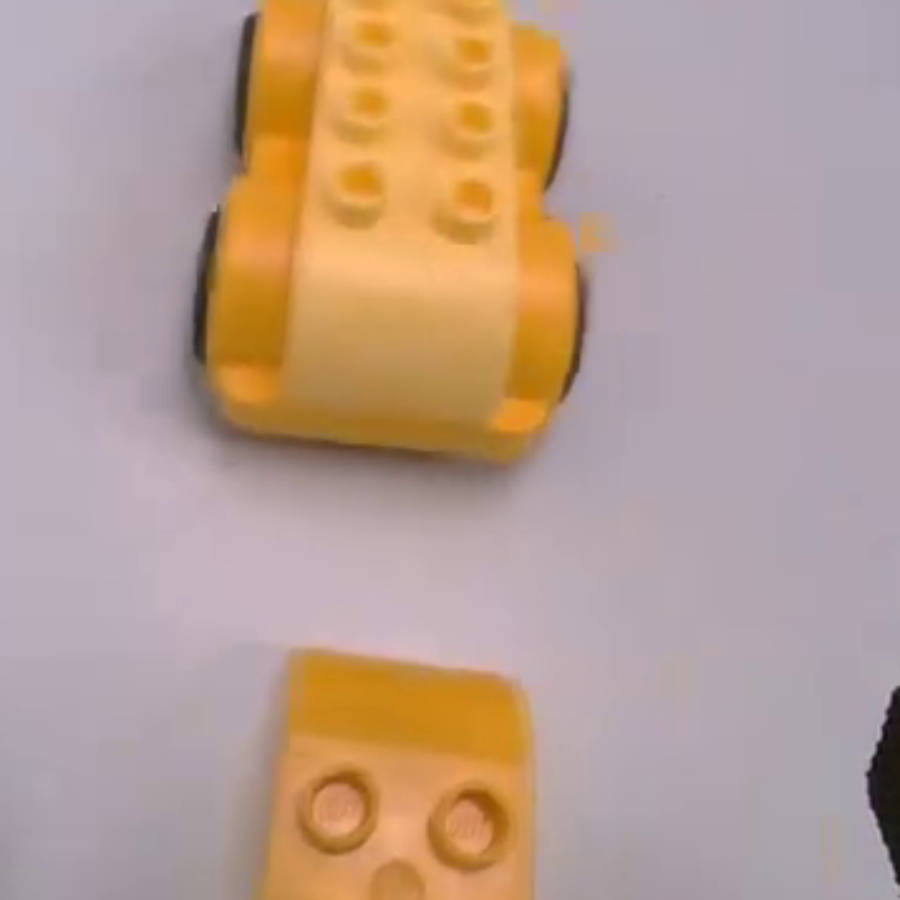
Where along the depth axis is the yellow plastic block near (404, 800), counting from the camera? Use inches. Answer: 4.6
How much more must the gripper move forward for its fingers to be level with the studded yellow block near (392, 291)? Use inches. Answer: 2.4
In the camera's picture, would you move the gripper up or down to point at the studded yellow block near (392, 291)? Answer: up
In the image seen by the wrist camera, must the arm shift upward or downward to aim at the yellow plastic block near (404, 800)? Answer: down
